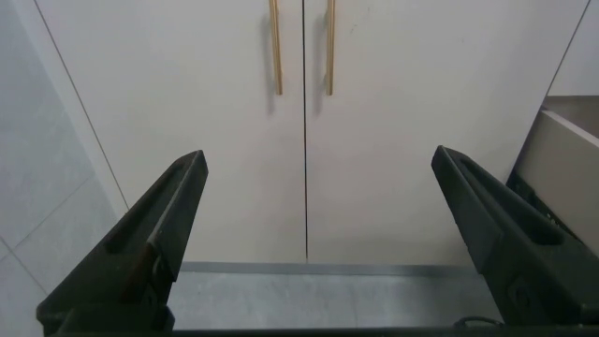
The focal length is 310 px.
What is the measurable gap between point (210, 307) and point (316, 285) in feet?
0.994

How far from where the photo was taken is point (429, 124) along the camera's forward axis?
0.545 metres

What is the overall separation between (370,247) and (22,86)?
0.743m

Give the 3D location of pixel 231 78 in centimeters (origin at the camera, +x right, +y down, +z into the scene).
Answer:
(-10.9, -15.5, 49.9)

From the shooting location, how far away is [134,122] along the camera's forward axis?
551 mm

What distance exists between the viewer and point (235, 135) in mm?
565

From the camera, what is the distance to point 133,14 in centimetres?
44.5

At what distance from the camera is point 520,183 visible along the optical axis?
60.1 cm

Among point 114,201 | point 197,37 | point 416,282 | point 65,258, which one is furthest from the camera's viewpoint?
point 416,282

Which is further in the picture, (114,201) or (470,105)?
(114,201)

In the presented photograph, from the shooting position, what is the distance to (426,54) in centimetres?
47.2

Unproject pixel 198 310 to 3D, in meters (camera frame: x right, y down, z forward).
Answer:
(-0.272, 0.377, 0.831)

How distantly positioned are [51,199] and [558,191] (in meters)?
0.873

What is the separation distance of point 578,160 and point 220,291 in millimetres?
853

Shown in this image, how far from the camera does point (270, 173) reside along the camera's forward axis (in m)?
0.618

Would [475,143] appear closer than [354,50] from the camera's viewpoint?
No

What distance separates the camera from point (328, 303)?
83.4 centimetres

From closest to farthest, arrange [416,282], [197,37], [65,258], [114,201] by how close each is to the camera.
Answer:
[197,37]
[65,258]
[114,201]
[416,282]

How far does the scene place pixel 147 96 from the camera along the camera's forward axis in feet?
1.710

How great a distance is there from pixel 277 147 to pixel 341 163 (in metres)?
0.129

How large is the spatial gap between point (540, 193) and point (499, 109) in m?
0.178

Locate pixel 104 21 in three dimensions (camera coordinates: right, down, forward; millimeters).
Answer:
(-290, -227, 451)

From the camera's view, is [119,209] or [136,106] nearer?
[136,106]
